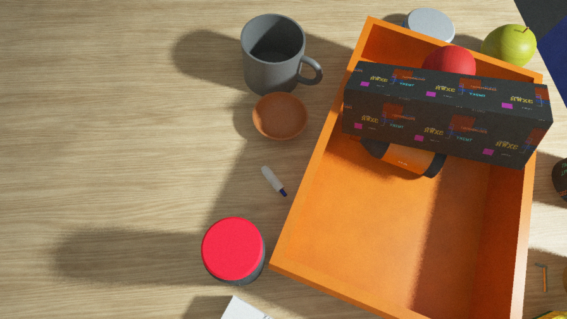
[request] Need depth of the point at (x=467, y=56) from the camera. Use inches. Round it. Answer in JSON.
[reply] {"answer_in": 16}
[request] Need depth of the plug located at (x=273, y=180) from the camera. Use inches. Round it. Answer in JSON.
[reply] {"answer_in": 17}
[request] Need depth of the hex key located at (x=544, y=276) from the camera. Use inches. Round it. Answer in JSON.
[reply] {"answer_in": 16}
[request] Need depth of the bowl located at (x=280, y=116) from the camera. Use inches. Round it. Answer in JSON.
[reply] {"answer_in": 19}
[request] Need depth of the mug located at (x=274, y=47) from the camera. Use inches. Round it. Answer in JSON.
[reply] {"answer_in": 21}
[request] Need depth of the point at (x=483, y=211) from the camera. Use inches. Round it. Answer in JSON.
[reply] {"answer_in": 18}
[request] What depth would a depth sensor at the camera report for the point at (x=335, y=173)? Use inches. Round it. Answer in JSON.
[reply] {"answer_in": 18}
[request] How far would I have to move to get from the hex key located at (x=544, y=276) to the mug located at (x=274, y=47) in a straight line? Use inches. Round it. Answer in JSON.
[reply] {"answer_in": 20}
